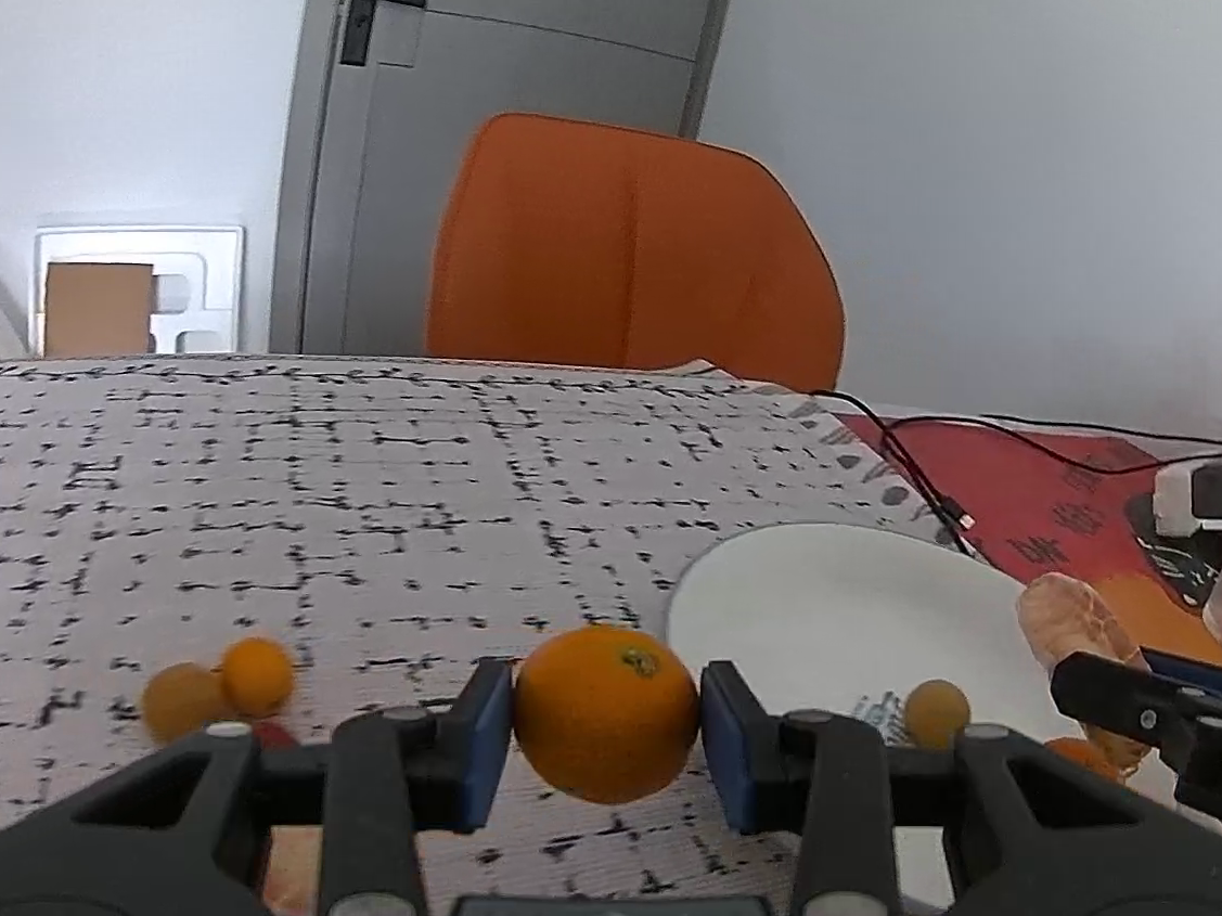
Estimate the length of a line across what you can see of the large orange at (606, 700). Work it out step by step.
Physical size ~ 3.2 cm
Edges: (606, 626), (606, 803)
Size in pixels = 803 - 626 = 177 px
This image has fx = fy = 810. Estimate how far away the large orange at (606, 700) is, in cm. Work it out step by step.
Distance from the camera = focal length * physical size / size in pixels = 810 * 3.2 / 177 = 14.6 cm
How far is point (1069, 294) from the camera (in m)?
0.875
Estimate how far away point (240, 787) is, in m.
0.079
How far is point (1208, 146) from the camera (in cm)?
65.6
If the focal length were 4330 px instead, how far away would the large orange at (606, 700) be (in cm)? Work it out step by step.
Distance from the camera = focal length * physical size / size in pixels = 4330 * 3.2 / 177 = 78.3 cm
